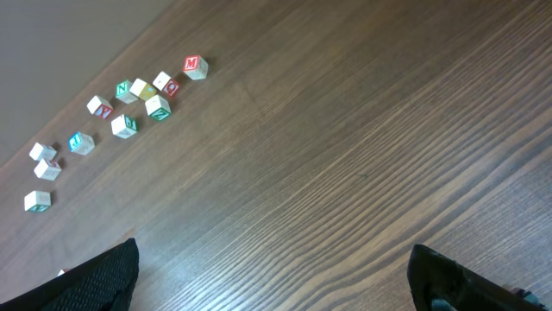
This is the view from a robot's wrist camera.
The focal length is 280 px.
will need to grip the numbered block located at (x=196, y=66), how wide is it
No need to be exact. roughly 4 cm
